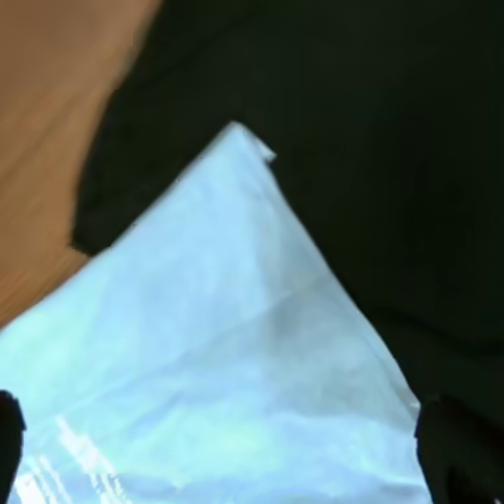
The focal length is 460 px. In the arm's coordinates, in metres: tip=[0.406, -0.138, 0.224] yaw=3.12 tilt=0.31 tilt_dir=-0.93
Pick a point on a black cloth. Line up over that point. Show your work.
Black cloth: pixel (447, 168)
Where the gripper would land: (284, 241)
Error right in the picture ~ 0.100 m
Error up in the picture ~ 0.050 m
Picture right, in the arm's axes = (cos(yaw), sin(yaw)) = (cos(3.12), sin(3.12)) = (-1.000, 0.022)
Picture up, in the arm's axes = (-sin(yaw), cos(yaw)) = (-0.022, -1.000)
Move = error right * picture right + error up * picture up = 0.100 * (-1.000, 0.022) + 0.050 * (-0.022, -1.000) = (-0.101, -0.048) m
New position = tip + move = (0.406, -0.138) + (-0.101, -0.048) = (0.305, -0.186) m
Distance to move = sqrt((-0.101)**2 + (-0.048)**2) = 0.112 m
Lined up already (within 0.02 m)? 0.112 >= 0.02, so no
